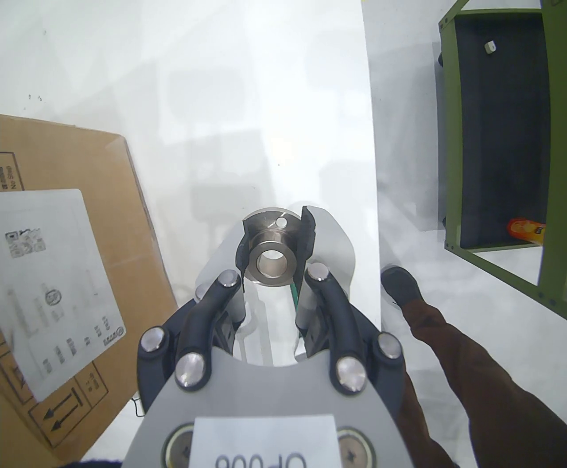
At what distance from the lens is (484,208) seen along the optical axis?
596 mm

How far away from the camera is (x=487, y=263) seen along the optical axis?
1.531 ft

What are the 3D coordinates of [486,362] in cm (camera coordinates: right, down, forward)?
(50.6, 31.8, 44.7)

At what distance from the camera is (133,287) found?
0.202 m

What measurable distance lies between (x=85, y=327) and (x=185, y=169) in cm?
15.5

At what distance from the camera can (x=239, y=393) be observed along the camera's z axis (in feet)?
0.182

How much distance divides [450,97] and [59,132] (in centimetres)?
81.8

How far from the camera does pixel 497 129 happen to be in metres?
0.543

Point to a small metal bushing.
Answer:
(271, 266)

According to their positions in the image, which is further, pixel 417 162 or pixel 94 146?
pixel 417 162

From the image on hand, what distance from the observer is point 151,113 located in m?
0.205

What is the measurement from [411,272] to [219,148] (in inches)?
34.08

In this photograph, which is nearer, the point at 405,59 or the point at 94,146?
the point at 94,146

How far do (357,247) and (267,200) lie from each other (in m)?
0.096

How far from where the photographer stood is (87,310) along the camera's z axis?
0.517 ft

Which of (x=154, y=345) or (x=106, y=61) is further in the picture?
(x=106, y=61)

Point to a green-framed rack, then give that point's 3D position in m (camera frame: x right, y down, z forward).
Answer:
(450, 133), at (0.509, -0.271, 0.567)

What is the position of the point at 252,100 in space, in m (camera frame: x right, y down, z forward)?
(-0.019, -0.112, 0.184)

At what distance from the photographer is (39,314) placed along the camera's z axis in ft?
0.415
